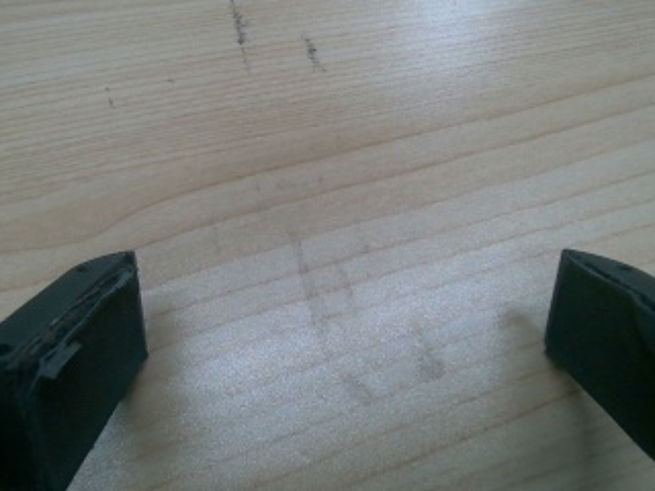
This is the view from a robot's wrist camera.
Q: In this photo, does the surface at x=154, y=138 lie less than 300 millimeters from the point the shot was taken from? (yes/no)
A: yes
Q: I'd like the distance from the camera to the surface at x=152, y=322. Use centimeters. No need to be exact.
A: about 11 centimeters
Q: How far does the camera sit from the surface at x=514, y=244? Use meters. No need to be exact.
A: about 0.12 meters
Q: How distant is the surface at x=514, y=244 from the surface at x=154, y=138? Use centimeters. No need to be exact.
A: about 11 centimeters
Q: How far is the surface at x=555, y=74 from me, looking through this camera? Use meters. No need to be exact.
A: about 0.15 meters
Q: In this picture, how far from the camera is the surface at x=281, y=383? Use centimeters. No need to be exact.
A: about 10 centimeters
